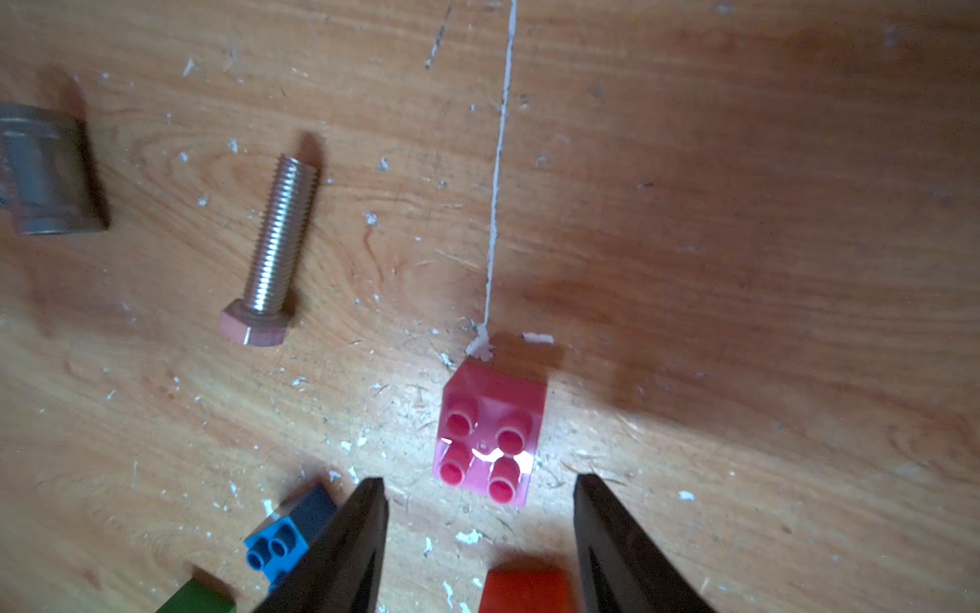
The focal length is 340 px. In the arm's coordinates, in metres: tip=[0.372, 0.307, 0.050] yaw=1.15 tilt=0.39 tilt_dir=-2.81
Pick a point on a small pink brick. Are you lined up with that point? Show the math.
Small pink brick: at (488, 438)
Spot straight below the gripper: (488, 478)
Error right in the picture ≈ 0.000 m
Error up in the picture ≈ 0.012 m
Picture right, in the arm's axes = (cos(yaw), sin(yaw)) = (cos(1.15), sin(1.15)) = (0.408, 0.913)
Picture up, in the arm's axes = (-sin(yaw), cos(yaw)) = (-0.913, 0.408)
Move = error right × picture right + error up × picture up = 0.000 × (0.408, 0.913) + 0.012 × (-0.913, 0.408) = (-0.011, 0.005) m
New position = tip + move = (0.372, 0.307) + (-0.011, 0.005) = (0.361, 0.312) m
Distance to move = √((-0.011)² + 0.005²) = 0.012 m
Lined up (within 0.02 m)? 0.012 < 0.02, so yes
